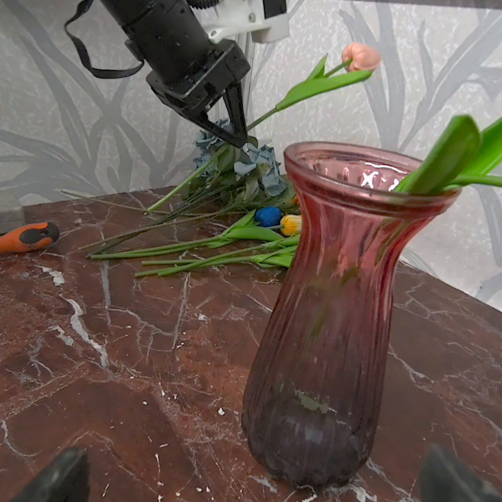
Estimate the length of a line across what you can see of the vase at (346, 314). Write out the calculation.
Real size ≈ 22.1 cm
Edge pixels: (318, 486), (375, 148)
Size in pixels = √((375 − 318)² + (486 − 148)²) = 343 px
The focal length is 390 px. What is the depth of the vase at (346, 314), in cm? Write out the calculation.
Depth = focal length × real size ÷ size in pixels = 390 × 22.1 ÷ 343 = 25.1 cm
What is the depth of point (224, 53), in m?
0.33
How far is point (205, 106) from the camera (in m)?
0.35
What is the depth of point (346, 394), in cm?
24.6
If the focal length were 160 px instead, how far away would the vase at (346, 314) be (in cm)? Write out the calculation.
Depth = focal length × real size ÷ size in pixels = 160 × 22.1 ÷ 343 = 10.3 cm
